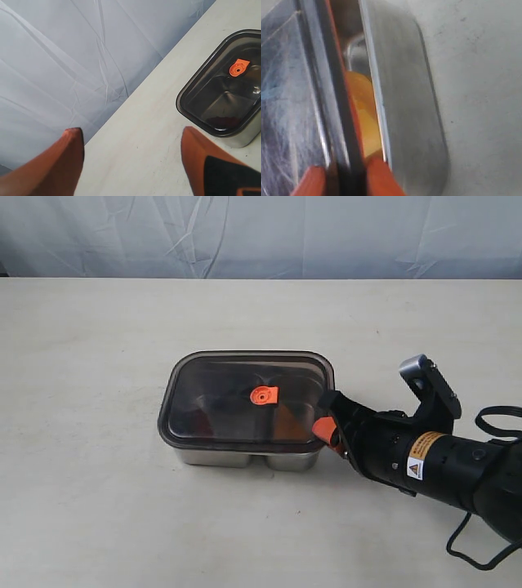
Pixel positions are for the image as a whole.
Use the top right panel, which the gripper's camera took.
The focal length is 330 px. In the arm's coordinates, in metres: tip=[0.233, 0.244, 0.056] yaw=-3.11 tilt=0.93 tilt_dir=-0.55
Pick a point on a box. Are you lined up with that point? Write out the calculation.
Box: at (411, 88)
Spot straight below the gripper: (404, 186)
Offset right in the image ≈ -0.013 m (measured parallel to the ground, though from here the point appears right of the landing spot)
Offset up in the image ≈ 0.046 m
Image right, in the arm's axes = (cos(yaw), sin(yaw)) = (cos(-3.11), sin(-3.11)) = (-1.000, -0.032)
Image up, in the arm's axes = (-sin(yaw), cos(yaw)) = (0.032, -1.000)
Move = offset right * image right + offset up * image up = -0.013 * (-1.000, -0.032) + 0.046 * (0.032, -1.000) = (0.014, -0.046) m
Goal = tip + move = (0.233, 0.244) + (0.014, -0.046) = (0.247, 0.198) m
Distance to move = sqrt(0.014^2 + (-0.046)^2) = 0.048 m
Lined up (within 0.02 m)? 0.048 >= 0.02, so no
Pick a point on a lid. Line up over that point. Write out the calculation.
Lid: at (266, 56)
Spot straight below the gripper: (404, 186)
Offset right in the image ≈ -0.061 m
Offset up in the image ≈ 0.061 m
Image right, in the arm's axes = (cos(yaw), sin(yaw)) = (cos(-3.11), sin(-3.11)) = (-1.000, -0.032)
Image up, in the arm's axes = (-sin(yaw), cos(yaw)) = (0.032, -1.000)
Move = offset right * image right + offset up * image up = -0.061 * (-1.000, -0.032) + 0.061 * (0.032, -1.000) = (0.063, -0.059) m
Goal = tip + move = (0.233, 0.244) + (0.063, -0.059) = (0.296, 0.185) m
Distance to move = sqrt(0.063^2 + (-0.059)^2) = 0.086 m
Lined up before the move (within 0.02 m)? 0.086 >= 0.02, so no
